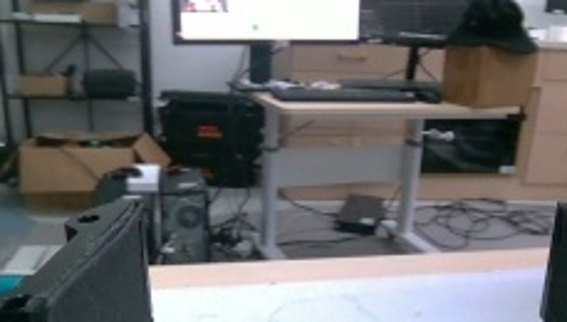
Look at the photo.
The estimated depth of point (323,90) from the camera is 1.71m.
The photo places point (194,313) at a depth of 0.39m.
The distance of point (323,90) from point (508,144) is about 1.67m.
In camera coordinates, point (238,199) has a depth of 2.74m.
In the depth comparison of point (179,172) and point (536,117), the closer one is point (179,172).
